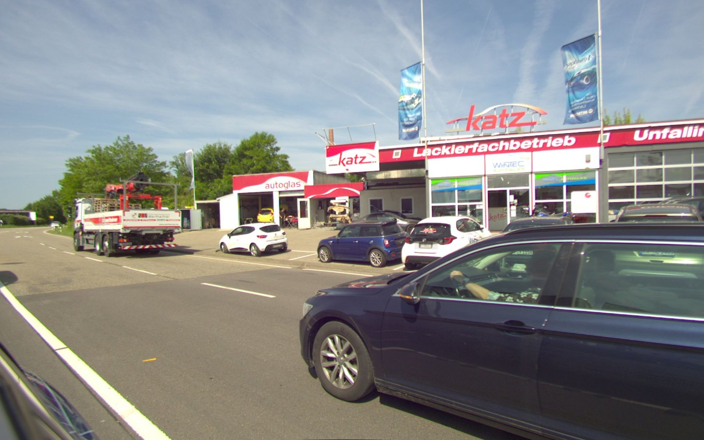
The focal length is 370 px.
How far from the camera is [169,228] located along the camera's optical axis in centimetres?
1595

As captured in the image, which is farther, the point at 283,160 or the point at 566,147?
the point at 283,160

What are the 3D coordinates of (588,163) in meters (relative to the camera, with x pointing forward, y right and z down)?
(16.38, 10.82, -2.41)

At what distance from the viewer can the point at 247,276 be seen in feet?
34.7

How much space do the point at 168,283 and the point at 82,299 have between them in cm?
236

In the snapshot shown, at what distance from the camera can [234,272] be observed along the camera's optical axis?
38.9ft

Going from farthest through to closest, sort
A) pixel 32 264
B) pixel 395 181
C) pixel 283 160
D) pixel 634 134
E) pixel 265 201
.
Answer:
1. pixel 283 160
2. pixel 265 201
3. pixel 395 181
4. pixel 634 134
5. pixel 32 264

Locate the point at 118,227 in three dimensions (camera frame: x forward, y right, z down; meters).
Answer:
(16.00, -9.99, 0.38)

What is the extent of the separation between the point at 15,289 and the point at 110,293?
106 inches

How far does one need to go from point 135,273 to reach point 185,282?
3.10m

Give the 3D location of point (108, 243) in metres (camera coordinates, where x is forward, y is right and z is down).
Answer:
(17.19, -11.18, 1.12)

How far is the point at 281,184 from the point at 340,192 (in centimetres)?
637

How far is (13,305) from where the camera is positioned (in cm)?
677

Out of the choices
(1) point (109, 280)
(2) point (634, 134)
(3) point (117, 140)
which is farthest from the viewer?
(3) point (117, 140)

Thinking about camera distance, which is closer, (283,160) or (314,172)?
(314,172)

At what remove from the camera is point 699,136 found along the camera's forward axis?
49.5 feet

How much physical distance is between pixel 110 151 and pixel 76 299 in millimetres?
47571

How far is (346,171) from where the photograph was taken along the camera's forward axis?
19.9m

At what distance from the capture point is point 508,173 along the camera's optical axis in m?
17.5

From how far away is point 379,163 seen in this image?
19.4 metres

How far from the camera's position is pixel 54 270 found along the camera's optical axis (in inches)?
494

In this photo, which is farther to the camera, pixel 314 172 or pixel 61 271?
pixel 314 172

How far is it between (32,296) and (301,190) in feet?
80.5
